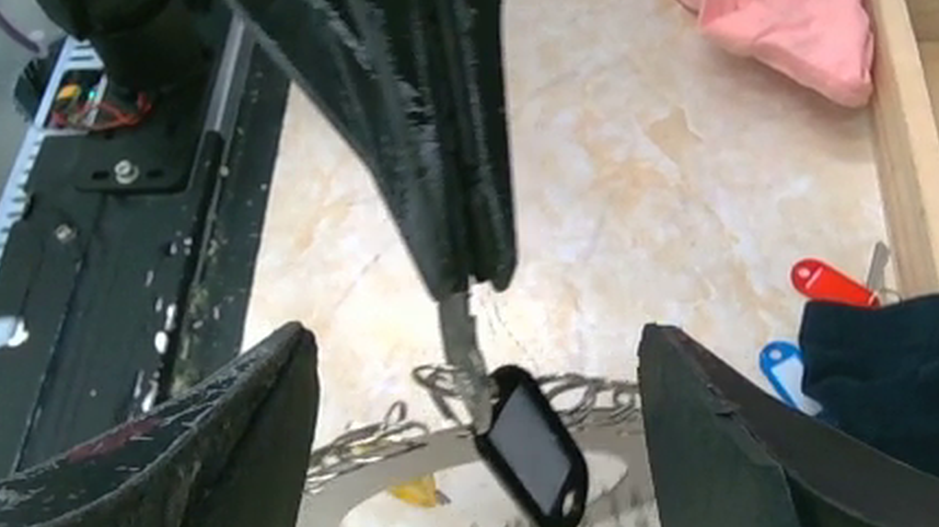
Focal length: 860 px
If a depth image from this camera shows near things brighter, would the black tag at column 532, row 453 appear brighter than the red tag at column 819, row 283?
Yes.

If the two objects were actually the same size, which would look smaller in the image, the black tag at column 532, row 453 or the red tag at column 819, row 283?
The red tag.

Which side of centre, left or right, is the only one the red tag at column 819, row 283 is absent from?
Left.

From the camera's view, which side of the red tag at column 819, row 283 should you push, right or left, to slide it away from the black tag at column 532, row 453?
Left.

